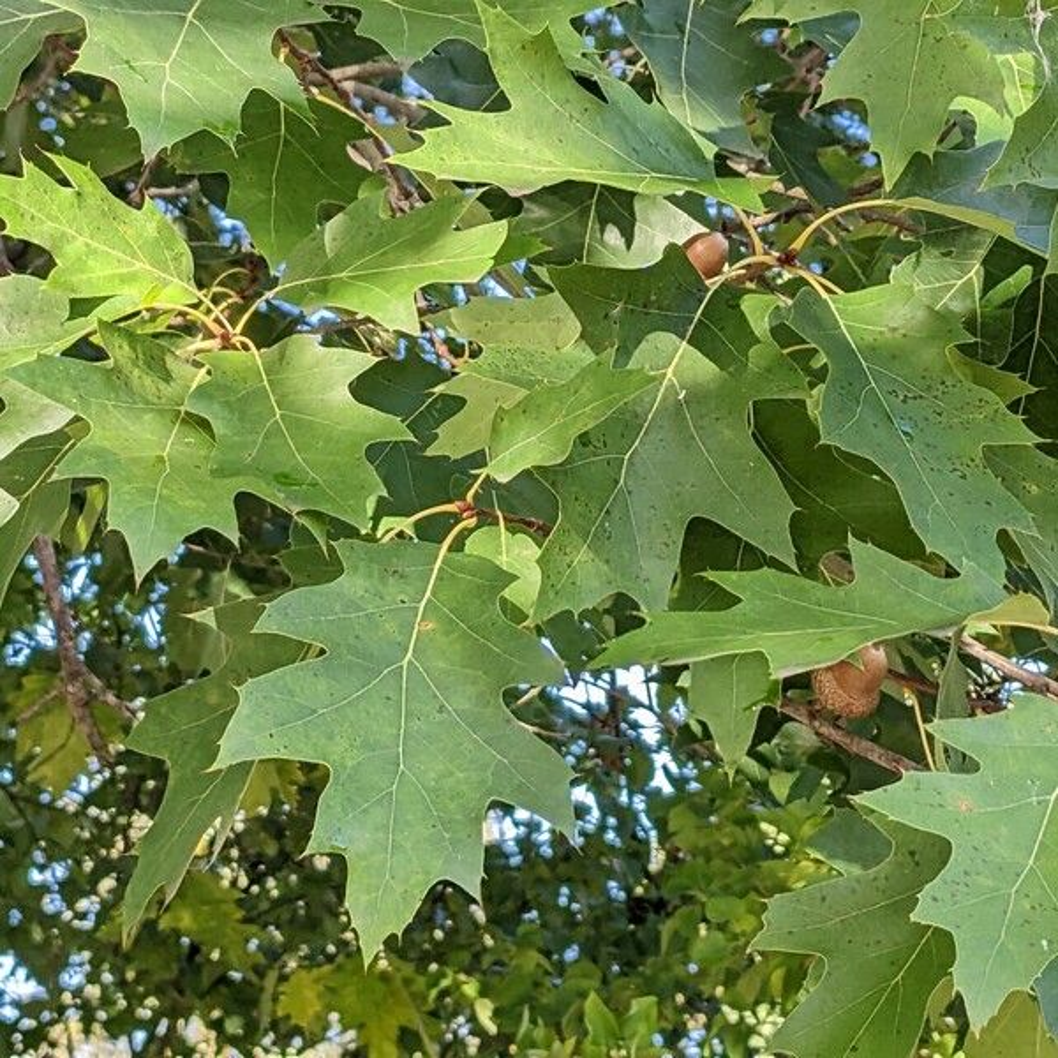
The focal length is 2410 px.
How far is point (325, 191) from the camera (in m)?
0.854
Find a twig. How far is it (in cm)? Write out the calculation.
Location: (71, 658)
Edges: (37, 536), (108, 760)
Size in the image = √((108 − 37)² + (760 − 536)²) = 235 px
Physical size ≈ 10.4 cm
Depth = focal length × physical size / size in the image = 2410 × 10.4 / 235 = 106.7 cm
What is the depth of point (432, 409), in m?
0.860
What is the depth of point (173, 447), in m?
0.716
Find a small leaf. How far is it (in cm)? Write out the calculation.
Location: (810, 614)
Edges: (595, 663), (1000, 586)
Size in the image = √((1000 − 595)² + (663 − 586)²) = 412 px
Physical size ≈ 11.9 cm
Depth = focal length × physical size / size in the image = 2410 × 11.9 / 412 = 69.6 cm
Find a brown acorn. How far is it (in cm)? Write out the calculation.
Location: (852, 683)
Edges: (819, 704), (887, 662)
Size in the image = √((887 − 819)² + (704 − 662)²) = 80 px
Physical size ≈ 2.6 cm
Depth = focal length × physical size / size in the image = 2410 × 2.6 / 80 = 78.3 cm
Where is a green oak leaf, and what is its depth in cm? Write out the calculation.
Location: (404, 722)
Edges: (390, 545), (401, 930)
Size in the image = √((401 − 390)² + (930 − 545)²) = 385 px
Physical size ≈ 11.5 cm
Depth = focal length × physical size / size in the image = 2410 × 11.5 / 385 = 72.0 cm
